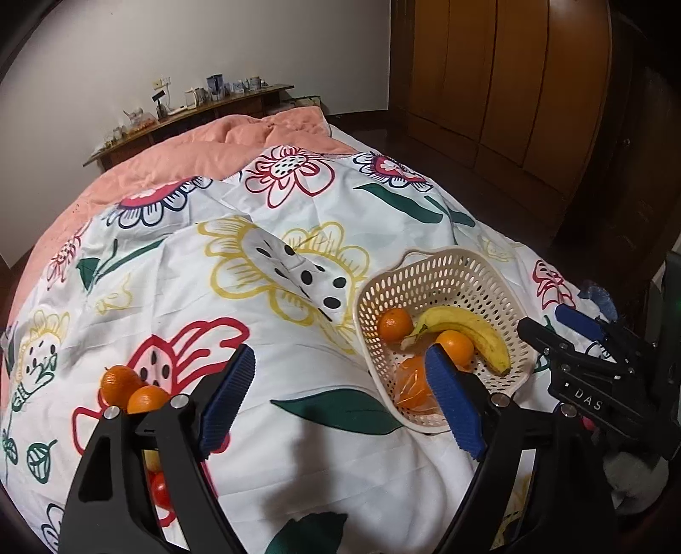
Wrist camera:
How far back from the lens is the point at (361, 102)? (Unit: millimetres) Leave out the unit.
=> 2726
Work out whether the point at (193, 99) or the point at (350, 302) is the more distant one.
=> point at (193, 99)
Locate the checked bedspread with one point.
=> Not in this picture
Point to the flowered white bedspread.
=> (264, 307)
